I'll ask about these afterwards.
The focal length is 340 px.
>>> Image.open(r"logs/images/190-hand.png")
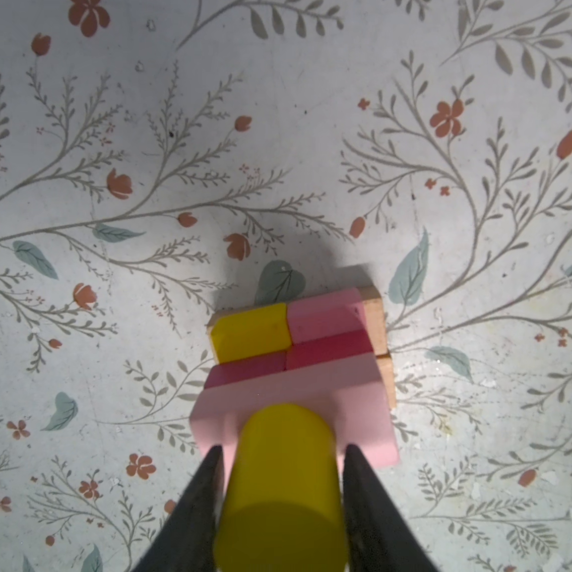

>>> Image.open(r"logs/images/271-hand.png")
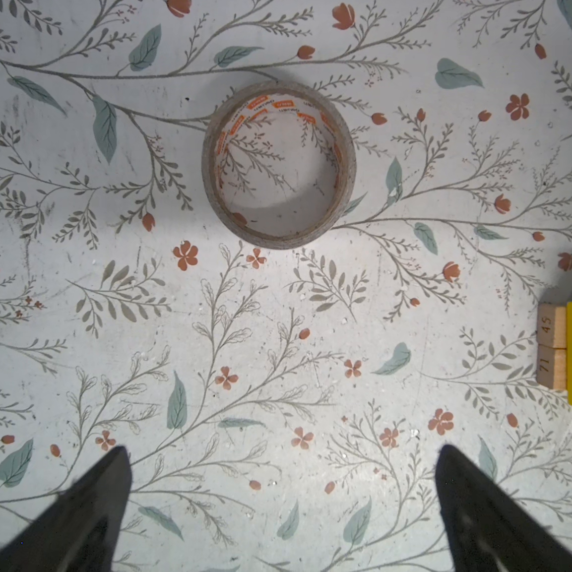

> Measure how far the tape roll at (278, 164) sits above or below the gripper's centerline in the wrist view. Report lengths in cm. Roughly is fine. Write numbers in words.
Up: five centimetres.
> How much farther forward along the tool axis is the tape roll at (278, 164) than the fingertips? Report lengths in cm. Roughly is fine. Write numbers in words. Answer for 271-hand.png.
Sixteen centimetres.
